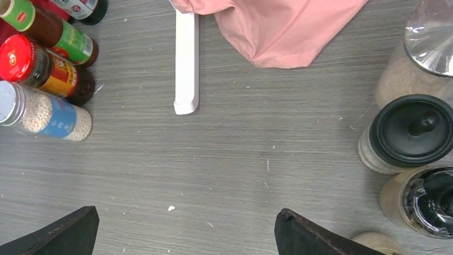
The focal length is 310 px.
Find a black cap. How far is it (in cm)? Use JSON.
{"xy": [415, 127], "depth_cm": 24.3}
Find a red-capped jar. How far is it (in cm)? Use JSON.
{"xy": [29, 66], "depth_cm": 40.9}
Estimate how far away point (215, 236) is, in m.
0.43
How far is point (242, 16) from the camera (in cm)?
36.7
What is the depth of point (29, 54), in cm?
40.5
